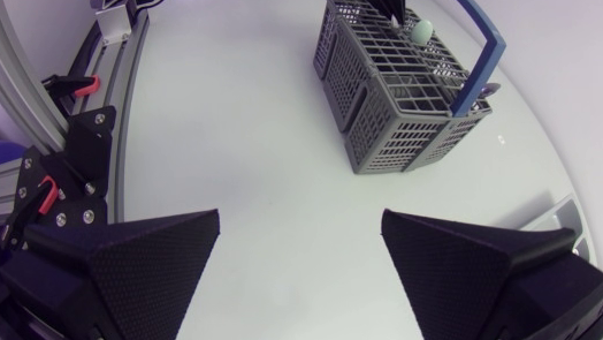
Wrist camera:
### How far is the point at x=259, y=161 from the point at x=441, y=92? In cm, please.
Looks like 21.2 centimeters.

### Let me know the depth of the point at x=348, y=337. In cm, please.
The camera is 21.9 centimeters from the point at x=348, y=337.

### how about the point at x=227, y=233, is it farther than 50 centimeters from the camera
no

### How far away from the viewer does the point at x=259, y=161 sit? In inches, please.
11.7 inches.

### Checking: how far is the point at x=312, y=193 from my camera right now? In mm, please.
Its depth is about 290 millimeters.

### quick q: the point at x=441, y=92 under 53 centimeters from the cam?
yes

